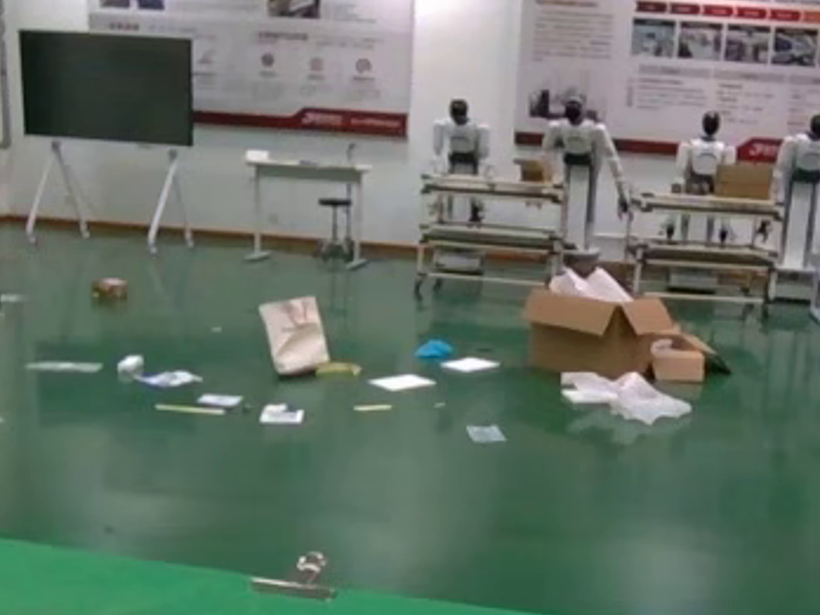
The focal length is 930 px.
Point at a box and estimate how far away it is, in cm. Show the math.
Position in the image: (580, 335)
Edge pixels: (532, 331), (652, 339)
Apparent size = √((652 - 532)² + (339 - 331)²) = 120 px
Actual size ≈ 60.6 cm
Depth = focal length × actual size / apparent size = 930 × 60.6 / 120 = 469.6 cm
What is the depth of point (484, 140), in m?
6.223
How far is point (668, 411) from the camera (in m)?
4.067
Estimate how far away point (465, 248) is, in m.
6.277
